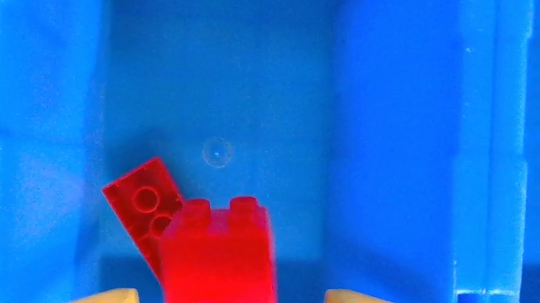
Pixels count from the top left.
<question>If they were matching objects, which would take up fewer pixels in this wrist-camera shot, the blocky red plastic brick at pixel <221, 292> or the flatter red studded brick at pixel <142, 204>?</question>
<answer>The flatter red studded brick</answer>
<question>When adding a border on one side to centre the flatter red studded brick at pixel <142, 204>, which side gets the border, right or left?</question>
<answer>Left</answer>
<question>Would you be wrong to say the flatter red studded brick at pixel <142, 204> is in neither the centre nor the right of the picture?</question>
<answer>No</answer>
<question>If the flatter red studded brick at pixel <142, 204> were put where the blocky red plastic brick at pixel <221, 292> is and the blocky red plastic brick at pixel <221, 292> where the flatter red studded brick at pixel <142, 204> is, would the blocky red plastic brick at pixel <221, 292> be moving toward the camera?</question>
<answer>No</answer>
